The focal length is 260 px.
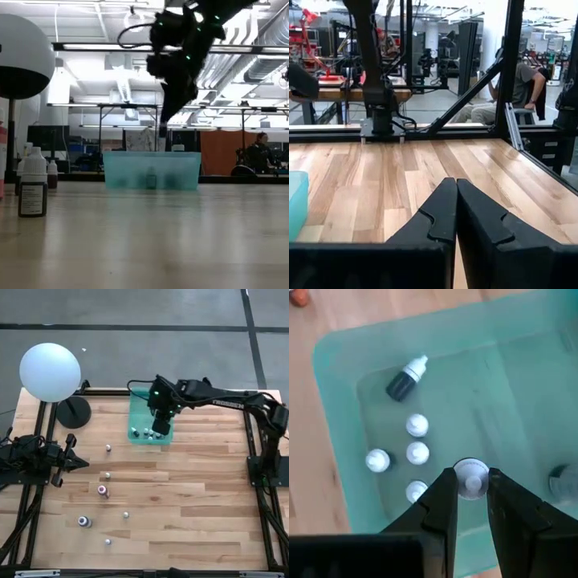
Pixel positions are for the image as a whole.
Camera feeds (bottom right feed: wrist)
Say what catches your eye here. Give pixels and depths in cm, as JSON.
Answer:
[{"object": "white cap", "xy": [470, 480], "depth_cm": 10.0}, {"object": "bin", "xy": [461, 393], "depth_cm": 25.0}]

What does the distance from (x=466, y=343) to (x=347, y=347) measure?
0.12 m

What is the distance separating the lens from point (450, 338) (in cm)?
25.7

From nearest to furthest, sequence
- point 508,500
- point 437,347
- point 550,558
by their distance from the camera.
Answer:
point 550,558 < point 508,500 < point 437,347

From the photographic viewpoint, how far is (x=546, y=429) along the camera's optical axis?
246 millimetres

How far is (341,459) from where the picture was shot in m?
0.24

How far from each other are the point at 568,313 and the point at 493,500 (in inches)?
9.72

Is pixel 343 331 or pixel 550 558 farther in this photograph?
pixel 343 331

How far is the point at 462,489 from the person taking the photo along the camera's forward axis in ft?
0.33

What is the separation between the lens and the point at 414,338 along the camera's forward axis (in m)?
0.26

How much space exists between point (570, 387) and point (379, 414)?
0.19 metres

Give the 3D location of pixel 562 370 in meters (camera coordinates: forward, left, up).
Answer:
(0.253, -0.128, 0.063)

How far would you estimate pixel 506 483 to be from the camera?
87 millimetres

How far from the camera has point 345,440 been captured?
24.5 centimetres

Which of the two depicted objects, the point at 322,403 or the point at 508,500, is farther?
the point at 322,403

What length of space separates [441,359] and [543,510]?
0.21 m

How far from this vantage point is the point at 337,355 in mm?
254

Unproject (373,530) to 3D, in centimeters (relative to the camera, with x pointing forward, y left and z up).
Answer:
(23.5, 5.4, -8.7)
